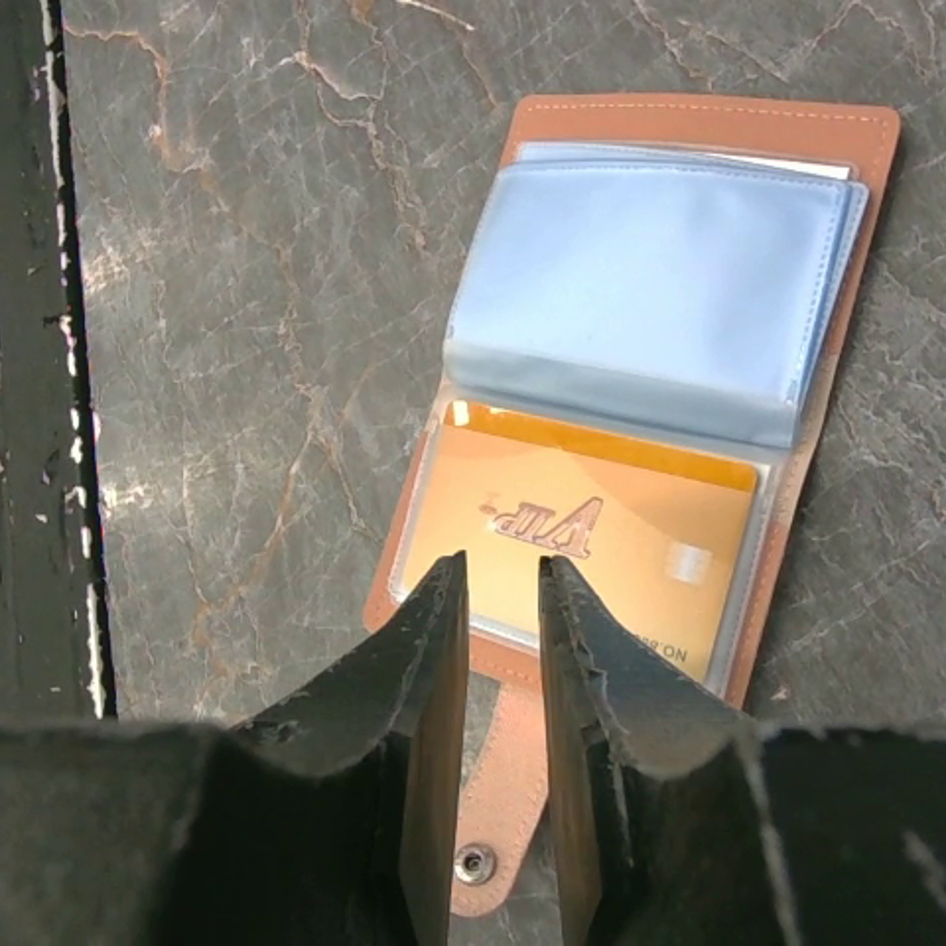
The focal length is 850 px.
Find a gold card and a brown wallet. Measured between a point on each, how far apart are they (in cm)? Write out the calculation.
Gold card: pixel (540, 487), depth ≈ 21.9 cm
Brown wallet: pixel (842, 136), depth ≈ 19.9 cm
Difference in the image plane ≈ 10.9 cm
Depth difference = 21.9 - 19.9 = 2.0 cm
Total distance = √(difference in the image plane² + depth difference²) = √(10.9² + 2.0²) = 11.1 cm
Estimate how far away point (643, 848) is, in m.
0.050
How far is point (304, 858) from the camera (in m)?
0.050
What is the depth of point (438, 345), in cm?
24.9
